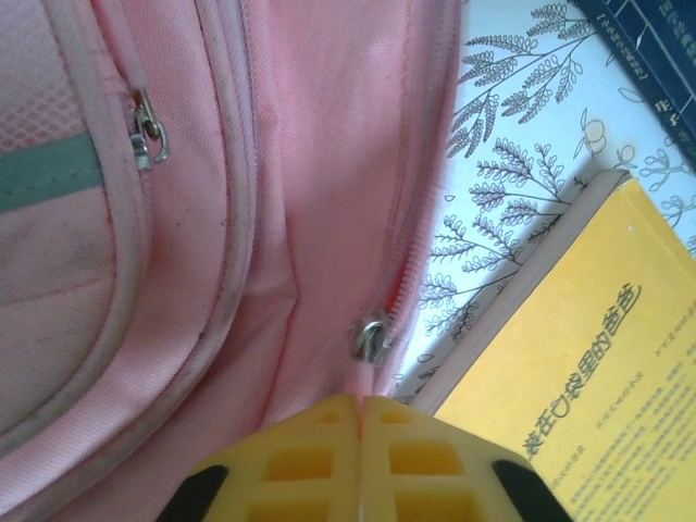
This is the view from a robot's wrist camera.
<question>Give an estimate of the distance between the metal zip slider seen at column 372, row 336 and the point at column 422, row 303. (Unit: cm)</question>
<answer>7.6 centimetres.</answer>
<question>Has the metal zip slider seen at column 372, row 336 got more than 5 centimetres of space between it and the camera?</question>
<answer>Yes.</answer>
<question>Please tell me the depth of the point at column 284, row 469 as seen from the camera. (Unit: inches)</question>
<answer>2.8 inches.</answer>
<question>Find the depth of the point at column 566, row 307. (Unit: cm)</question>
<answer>16.8 centimetres.</answer>
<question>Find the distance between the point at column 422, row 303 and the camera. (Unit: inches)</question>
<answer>6.5 inches.</answer>
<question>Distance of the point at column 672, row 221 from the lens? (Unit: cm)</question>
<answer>19.1 centimetres.</answer>
